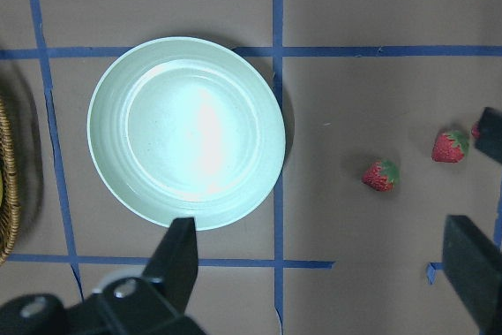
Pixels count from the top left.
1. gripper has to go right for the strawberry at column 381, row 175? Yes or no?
yes
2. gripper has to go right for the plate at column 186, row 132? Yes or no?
no
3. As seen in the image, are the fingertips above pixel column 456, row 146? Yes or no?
No.
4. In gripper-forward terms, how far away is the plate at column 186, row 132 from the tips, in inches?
10.3 in ahead.
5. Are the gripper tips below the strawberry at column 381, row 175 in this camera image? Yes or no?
Yes.
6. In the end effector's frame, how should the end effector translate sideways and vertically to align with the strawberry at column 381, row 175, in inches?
It's 2.9 in to the right and 2.4 in down.
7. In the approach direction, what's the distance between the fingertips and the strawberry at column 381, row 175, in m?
0.244 m.
